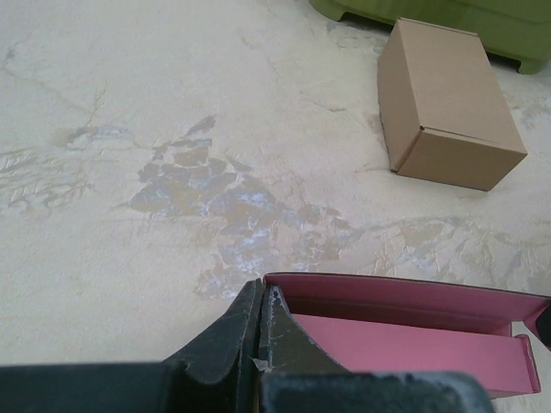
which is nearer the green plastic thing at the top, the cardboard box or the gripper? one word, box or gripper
box

To pick up the brown box at 447,101, how wide is it across (cm)? A rough figure will do.
13

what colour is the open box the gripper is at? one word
pink

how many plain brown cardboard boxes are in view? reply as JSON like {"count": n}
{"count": 1}

